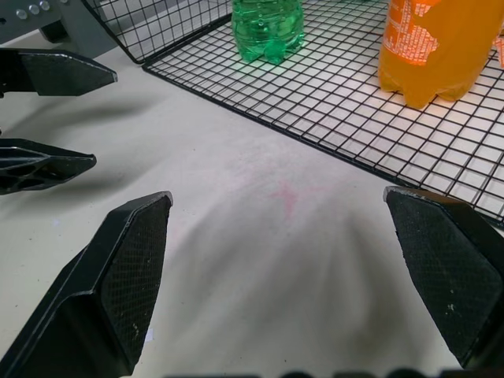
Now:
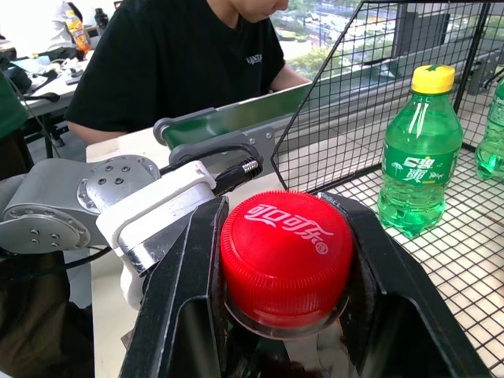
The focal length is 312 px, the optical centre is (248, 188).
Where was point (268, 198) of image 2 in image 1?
moved
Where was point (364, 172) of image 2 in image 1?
[221, 20]
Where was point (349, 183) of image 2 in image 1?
[206, 33]
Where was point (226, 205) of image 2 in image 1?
moved
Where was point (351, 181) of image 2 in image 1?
[209, 31]
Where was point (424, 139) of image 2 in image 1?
out of view
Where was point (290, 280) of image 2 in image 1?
moved
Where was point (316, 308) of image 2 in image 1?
on the gripper
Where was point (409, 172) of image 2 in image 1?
out of view
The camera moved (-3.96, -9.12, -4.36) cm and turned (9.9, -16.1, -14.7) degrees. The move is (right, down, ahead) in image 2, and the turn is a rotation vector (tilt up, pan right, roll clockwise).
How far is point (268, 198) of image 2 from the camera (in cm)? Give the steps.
In image 1: it moved, so can't triangulate
Estimated depth ≈ 7.9 cm
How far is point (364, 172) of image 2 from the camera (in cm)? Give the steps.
In image 1: (221, 20)
Lens distortion: small
With the camera's turn undone = (221, 20) rotated by (-9.9, 16.1, 14.7) degrees = (343, 90)
Disparity in y = 90 - 172 = -82 px
Pixels from centre = 90 - 188 = -98 px
Depth = (focal length × move down - pixels from centre × move ahead) / disparity = (312 × (-9.12) - (-98) × (-4.36)) / (-82) = (-2845.44 - 427.28) / (-82) = -3272.72 / (-82) = 39.9 cm
